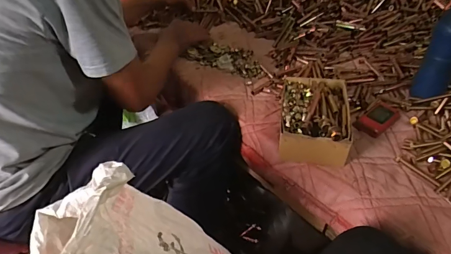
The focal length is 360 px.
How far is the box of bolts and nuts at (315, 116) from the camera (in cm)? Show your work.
Opposite edges: (315, 78), (315, 164)
Real size: about 17.3 cm
Apparent size = 164 - 78 = 86 px
Depth = focal length * real size / apparent size = 360 * 17.3 / 86 = 72.4 cm
